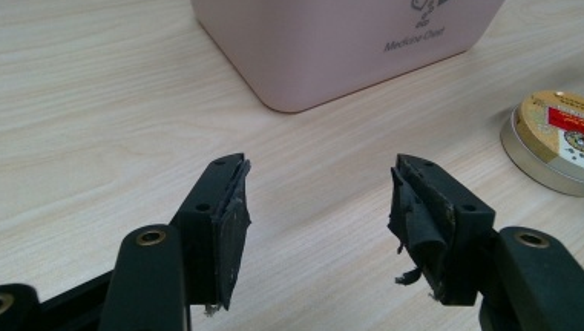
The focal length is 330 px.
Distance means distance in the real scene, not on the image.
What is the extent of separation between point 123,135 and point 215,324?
0.388ft

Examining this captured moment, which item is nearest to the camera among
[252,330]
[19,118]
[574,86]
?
[252,330]

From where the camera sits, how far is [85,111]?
198 mm

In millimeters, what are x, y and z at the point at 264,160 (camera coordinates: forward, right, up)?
(189, -16, 3)

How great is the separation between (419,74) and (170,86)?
0.600 ft

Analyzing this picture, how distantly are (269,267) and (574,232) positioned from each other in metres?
0.167

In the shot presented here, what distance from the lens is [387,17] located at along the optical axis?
0.187m

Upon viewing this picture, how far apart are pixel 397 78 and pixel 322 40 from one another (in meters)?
0.098

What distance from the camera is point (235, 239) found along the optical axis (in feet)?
0.287

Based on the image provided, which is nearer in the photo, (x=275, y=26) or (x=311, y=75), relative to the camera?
(x=275, y=26)

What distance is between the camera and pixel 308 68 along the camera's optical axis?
185 millimetres

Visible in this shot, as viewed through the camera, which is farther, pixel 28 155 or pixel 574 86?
pixel 574 86

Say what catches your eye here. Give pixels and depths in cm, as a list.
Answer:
- tin (570, 141): 19.0 cm

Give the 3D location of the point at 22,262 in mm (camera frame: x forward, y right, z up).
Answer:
(142, -116, -42)

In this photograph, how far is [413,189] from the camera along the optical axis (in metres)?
0.093

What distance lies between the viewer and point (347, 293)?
0.148 meters

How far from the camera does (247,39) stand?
0.195 metres

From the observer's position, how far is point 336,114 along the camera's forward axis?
0.218m
